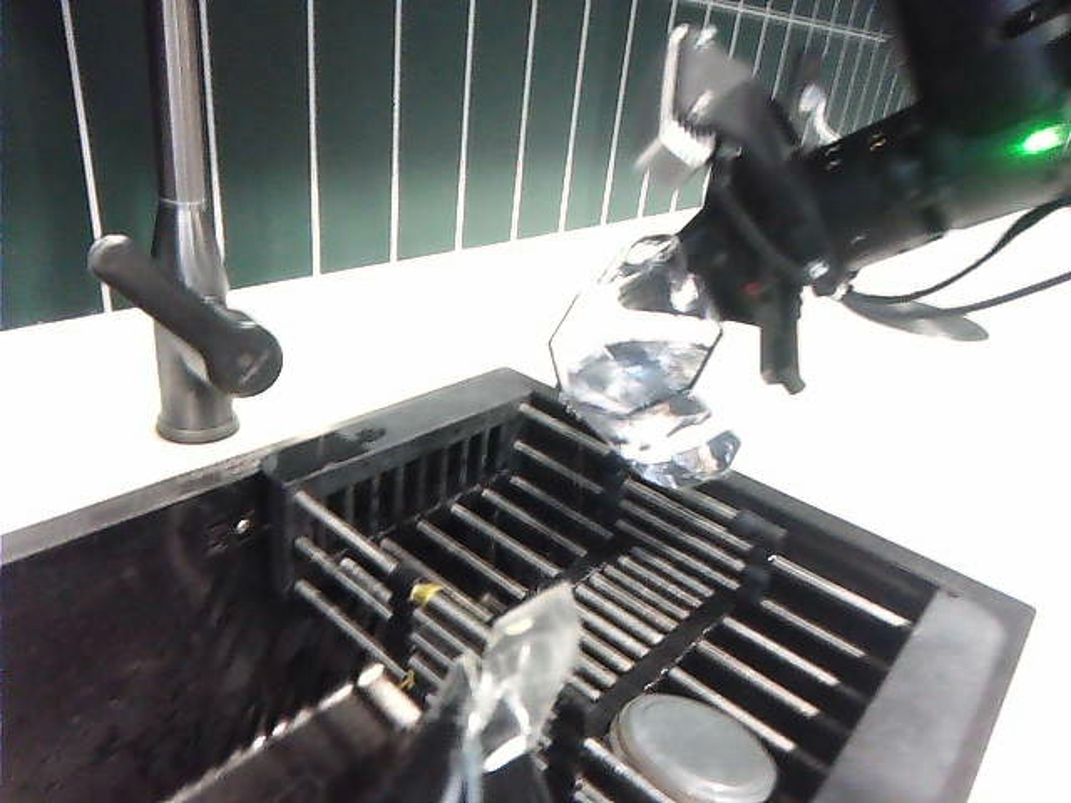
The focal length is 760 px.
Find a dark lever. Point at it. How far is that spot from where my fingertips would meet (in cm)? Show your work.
Where the fingertips would meet: at (475, 707), depth ≈ 9.5 cm
Dark lever: at (240, 352), depth ≈ 39.7 cm
Forward = object depth - fingertip depth = 39.7 - 9.5 = 30.2 cm
Right of the fingertips ≈ -15.2 cm
Down from the fingertips ≈ -6.5 cm
Straight-line distance = √(forward² + right² + down²) = √(30.2² + (-15.2)² + (-6.5)²) = 34.4 cm
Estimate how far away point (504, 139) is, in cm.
70.2
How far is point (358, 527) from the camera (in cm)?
48.7
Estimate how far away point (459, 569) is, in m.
0.503
